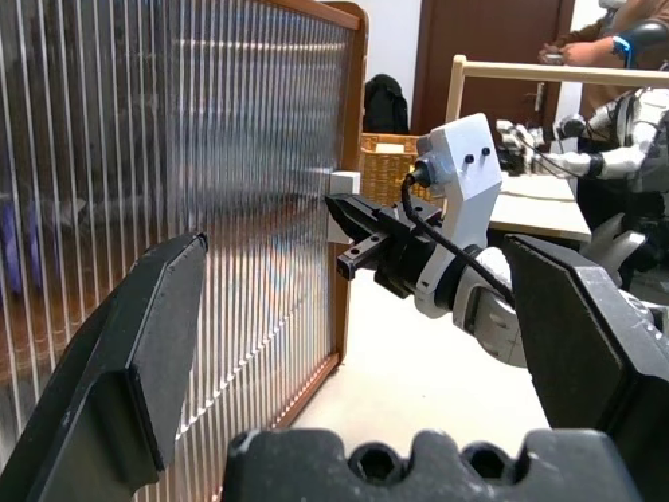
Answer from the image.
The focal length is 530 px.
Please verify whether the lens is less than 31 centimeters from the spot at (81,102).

yes

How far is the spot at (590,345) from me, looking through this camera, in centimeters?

7.9 centimeters

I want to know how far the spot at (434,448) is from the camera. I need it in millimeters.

64 millimeters

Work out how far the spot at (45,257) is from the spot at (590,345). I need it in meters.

0.163 meters

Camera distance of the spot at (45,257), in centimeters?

17.4 centimeters

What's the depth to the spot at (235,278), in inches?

11.5 inches

